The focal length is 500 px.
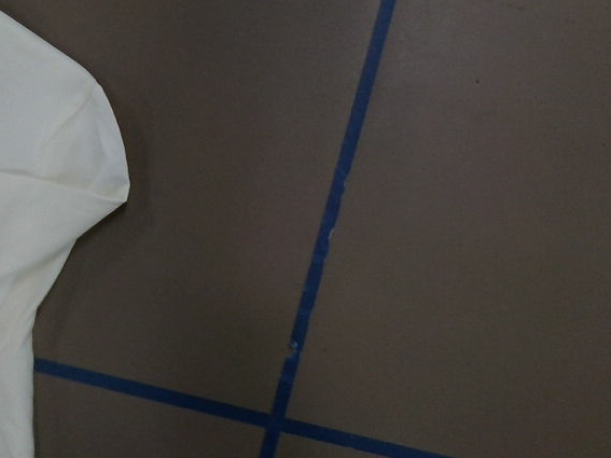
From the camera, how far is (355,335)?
34.6cm

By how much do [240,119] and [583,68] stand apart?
0.800ft

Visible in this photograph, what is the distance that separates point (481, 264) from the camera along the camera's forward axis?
1.149 ft

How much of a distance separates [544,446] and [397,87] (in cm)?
27.0

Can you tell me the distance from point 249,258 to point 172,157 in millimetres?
88

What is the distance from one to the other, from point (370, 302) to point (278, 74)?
17.1cm

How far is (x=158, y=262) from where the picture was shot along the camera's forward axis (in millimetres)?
342

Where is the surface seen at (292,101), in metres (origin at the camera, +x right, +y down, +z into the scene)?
(-0.009, -0.089, 0.346)

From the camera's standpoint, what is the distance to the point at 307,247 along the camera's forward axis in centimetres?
34.6

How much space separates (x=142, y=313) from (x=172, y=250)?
48 mm

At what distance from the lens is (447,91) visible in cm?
35.0

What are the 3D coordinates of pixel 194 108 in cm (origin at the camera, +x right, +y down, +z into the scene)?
(-7.7, -8.4, 34.4)

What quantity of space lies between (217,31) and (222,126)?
0.067 m

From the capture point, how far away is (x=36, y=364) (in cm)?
33.7

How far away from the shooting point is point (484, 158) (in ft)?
1.151

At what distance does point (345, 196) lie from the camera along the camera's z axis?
1.139 ft

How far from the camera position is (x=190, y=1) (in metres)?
0.345

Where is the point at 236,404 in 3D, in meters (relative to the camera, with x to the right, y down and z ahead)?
(-0.047, 0.121, 0.343)
